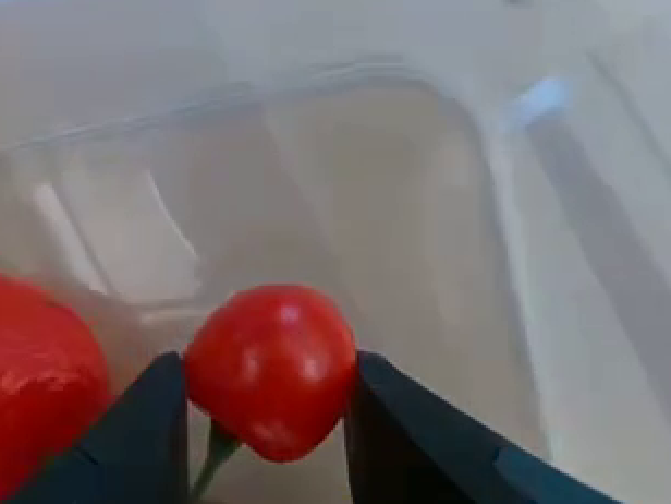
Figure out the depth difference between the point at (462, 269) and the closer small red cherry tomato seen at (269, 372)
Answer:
5 cm
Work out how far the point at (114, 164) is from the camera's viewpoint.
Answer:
13 cm
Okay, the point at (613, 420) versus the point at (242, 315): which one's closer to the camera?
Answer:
the point at (242, 315)
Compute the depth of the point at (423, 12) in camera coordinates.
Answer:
14 cm
